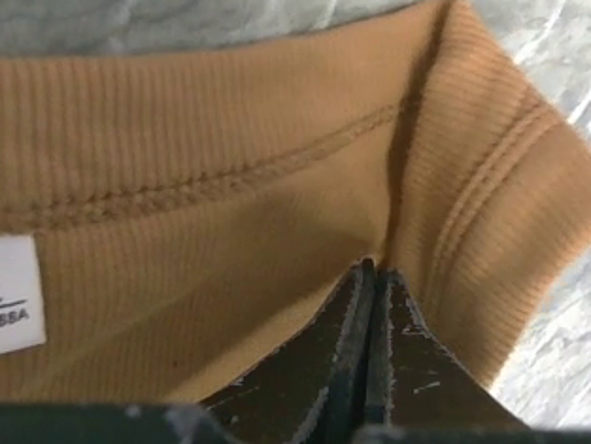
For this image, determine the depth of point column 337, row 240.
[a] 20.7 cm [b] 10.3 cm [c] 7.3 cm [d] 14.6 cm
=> [d]
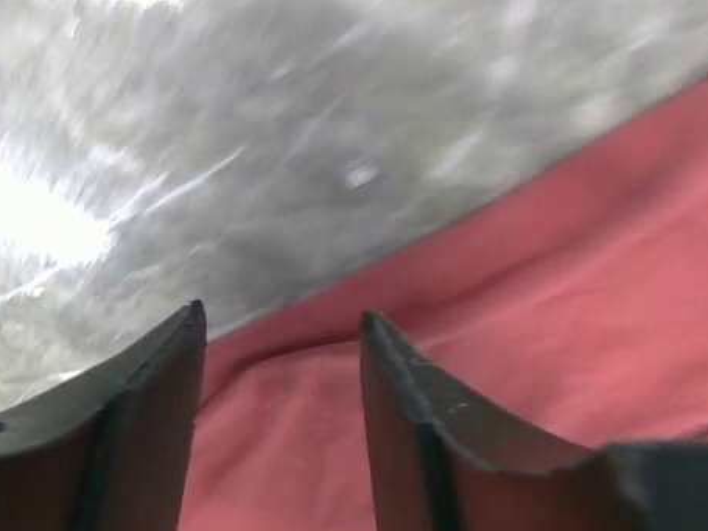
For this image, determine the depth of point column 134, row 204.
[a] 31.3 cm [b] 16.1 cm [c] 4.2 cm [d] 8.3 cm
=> [b]
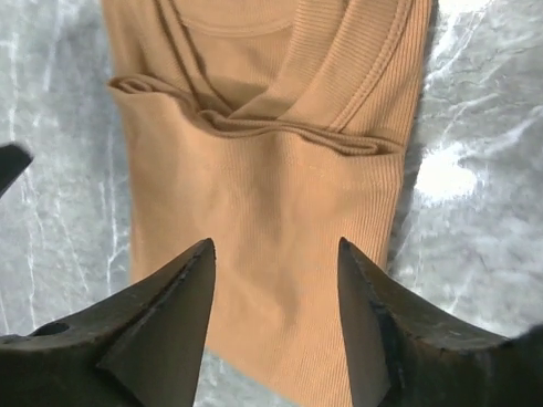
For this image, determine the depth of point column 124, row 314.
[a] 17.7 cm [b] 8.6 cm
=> [b]
